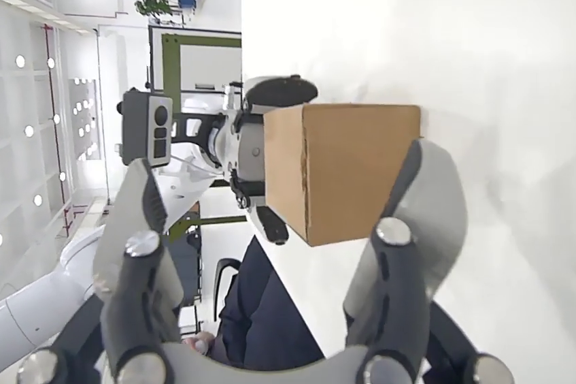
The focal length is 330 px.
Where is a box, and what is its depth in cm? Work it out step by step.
Position in the image: (332, 161)
Endpoints: (342, 104), (342, 240)
Size in the image = 240 − 104 = 136 px
True size ≈ 8.3 cm
Depth = focal length × true size ÷ size in the image = 330 × 8.3 ÷ 136 = 20.1 cm
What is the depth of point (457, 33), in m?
0.17
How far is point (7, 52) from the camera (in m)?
5.41
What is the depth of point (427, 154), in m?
0.09
